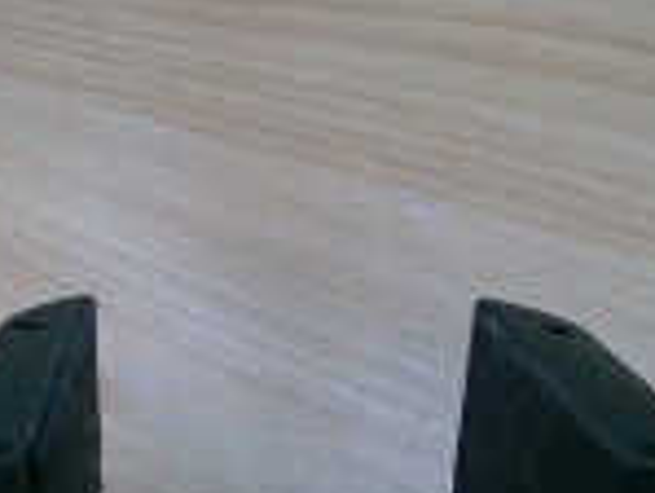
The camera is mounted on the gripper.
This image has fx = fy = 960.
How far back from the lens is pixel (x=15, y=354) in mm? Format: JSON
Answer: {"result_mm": 87}
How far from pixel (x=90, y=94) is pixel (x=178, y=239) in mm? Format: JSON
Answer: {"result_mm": 39}
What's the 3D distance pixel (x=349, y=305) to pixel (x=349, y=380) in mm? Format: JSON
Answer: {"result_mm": 12}
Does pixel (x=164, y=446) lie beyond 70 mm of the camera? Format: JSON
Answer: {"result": true}
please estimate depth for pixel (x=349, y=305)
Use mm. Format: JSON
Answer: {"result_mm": 137}
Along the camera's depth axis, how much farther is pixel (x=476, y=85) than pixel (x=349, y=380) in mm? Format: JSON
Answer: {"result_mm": 34}
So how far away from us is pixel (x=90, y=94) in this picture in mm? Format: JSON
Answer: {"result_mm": 168}
